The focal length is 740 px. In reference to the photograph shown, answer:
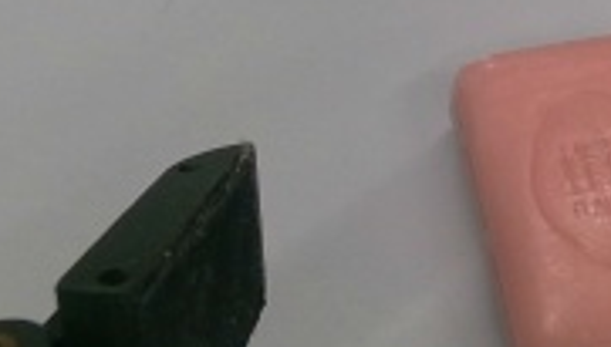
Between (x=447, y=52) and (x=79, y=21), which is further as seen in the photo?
(x=79, y=21)

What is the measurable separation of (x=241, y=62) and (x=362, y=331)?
84mm

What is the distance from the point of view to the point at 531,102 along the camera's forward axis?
16.4 cm

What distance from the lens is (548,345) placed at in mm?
145

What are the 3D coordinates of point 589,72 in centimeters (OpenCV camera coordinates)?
(6.7, -2.4, 16.5)

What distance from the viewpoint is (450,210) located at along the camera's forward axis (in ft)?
0.603

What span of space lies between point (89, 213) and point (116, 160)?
1.6cm

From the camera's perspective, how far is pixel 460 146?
191mm

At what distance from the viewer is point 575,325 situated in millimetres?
144

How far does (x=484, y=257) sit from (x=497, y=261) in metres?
0.019

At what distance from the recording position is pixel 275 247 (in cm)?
18.7

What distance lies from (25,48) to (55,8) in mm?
15

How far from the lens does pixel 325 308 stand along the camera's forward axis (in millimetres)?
178

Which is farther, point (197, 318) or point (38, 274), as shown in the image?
point (38, 274)

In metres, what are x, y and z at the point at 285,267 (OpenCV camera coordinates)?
(-0.004, 0.023, 0.184)

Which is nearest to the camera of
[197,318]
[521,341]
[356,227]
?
[197,318]

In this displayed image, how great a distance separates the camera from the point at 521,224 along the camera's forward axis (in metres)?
0.154
